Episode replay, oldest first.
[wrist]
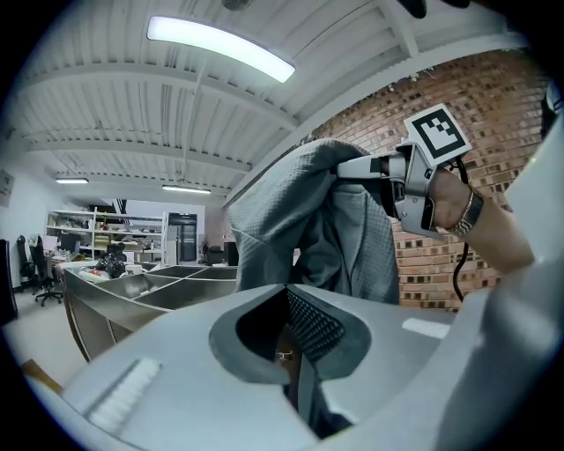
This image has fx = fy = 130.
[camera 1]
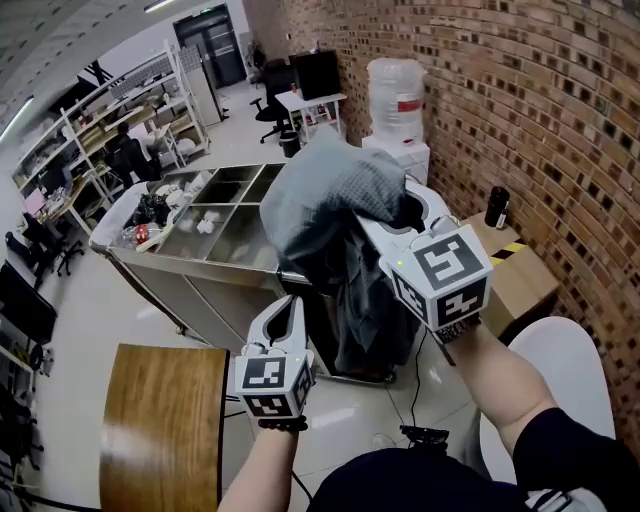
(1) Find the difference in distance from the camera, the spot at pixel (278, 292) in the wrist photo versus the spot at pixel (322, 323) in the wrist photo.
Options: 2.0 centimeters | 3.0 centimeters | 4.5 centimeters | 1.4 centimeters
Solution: 3.0 centimeters
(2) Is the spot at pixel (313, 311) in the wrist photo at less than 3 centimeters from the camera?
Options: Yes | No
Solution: No
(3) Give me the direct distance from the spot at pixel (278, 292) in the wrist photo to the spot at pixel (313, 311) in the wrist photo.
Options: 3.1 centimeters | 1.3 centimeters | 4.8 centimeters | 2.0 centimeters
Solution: 3.1 centimeters
